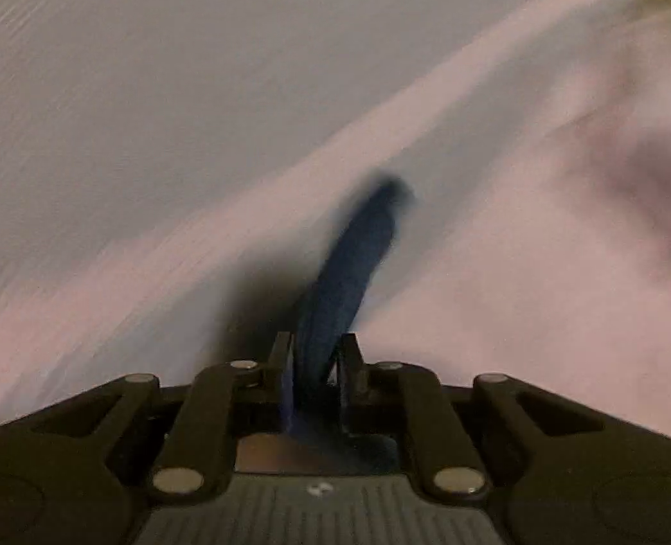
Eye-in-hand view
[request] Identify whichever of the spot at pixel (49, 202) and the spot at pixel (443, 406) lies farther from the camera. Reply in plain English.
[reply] The spot at pixel (49, 202) is more distant.
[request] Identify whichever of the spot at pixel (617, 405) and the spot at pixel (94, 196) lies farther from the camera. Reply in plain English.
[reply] The spot at pixel (617, 405) is more distant.
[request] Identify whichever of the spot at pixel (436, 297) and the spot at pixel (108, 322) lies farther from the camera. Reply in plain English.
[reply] The spot at pixel (436, 297) is more distant.
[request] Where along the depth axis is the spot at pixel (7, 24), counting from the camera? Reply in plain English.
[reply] Estimated at 19.1 cm.
